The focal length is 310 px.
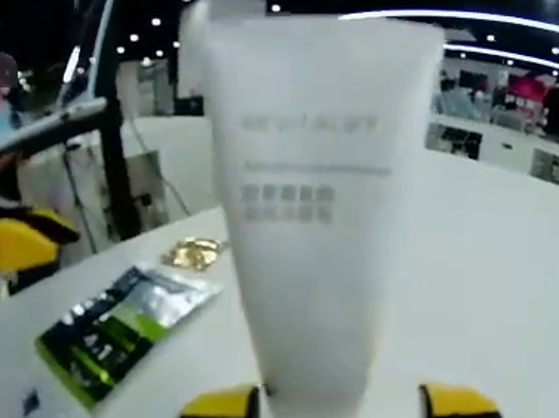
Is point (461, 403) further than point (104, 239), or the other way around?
point (104, 239)

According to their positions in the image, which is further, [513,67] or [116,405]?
[513,67]

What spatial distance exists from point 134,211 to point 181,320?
524 mm

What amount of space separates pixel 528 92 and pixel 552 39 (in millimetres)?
1270

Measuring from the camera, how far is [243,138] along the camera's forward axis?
6.5cm

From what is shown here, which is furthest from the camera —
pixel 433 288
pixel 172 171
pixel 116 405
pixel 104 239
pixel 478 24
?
pixel 478 24

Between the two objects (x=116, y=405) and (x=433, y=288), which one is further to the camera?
(x=433, y=288)

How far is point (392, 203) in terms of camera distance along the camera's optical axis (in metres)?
0.064

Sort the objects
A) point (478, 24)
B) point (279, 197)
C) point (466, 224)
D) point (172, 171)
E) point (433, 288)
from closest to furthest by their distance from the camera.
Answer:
1. point (279, 197)
2. point (433, 288)
3. point (466, 224)
4. point (172, 171)
5. point (478, 24)

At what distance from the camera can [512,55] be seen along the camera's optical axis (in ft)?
11.436

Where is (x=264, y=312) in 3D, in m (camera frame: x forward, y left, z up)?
(0.082, 0.005, -0.028)

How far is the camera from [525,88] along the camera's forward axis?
3167 mm

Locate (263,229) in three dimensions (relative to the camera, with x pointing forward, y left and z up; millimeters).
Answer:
(72, 4, -5)

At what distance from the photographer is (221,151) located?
0.229 feet

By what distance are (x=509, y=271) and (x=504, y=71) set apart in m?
5.289

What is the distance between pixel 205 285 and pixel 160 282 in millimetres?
48

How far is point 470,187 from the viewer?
59.8cm

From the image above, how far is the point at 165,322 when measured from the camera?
9.24 inches

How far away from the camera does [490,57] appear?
149.07 inches

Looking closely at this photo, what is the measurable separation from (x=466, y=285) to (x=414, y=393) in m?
0.159

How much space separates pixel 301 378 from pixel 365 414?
10.8 centimetres

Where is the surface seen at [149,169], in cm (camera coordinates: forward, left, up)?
(176.7, 79.8, 25.4)

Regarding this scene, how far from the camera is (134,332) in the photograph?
22.2 cm
